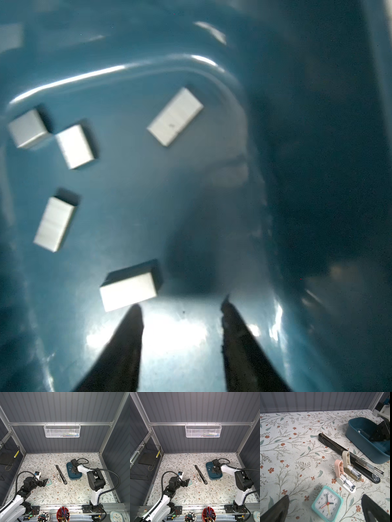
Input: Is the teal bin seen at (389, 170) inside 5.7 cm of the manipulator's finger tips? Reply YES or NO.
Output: NO.
